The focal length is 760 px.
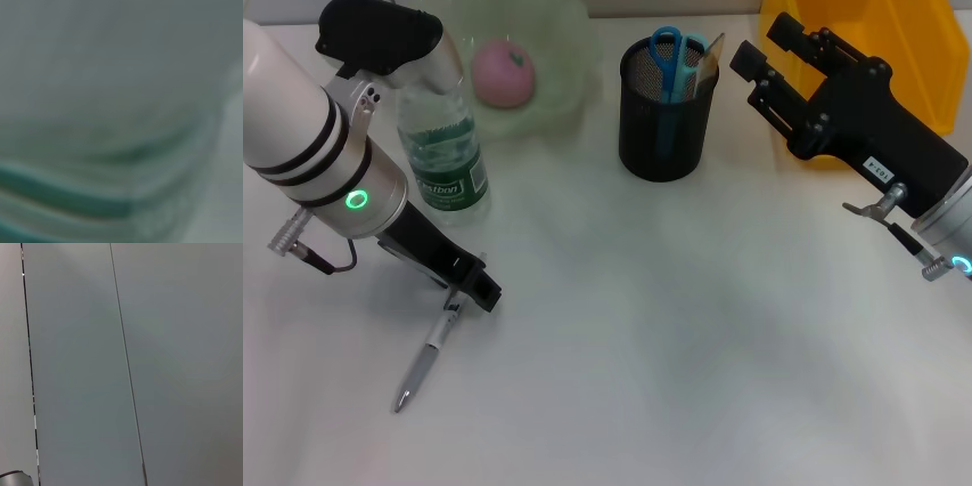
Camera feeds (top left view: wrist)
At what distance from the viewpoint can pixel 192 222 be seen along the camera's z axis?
208 mm

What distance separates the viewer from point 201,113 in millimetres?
213

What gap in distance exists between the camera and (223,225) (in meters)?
0.22

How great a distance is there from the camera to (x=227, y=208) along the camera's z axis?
0.721 ft

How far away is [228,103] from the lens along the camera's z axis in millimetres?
217

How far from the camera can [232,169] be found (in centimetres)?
22.2

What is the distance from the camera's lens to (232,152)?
0.22m
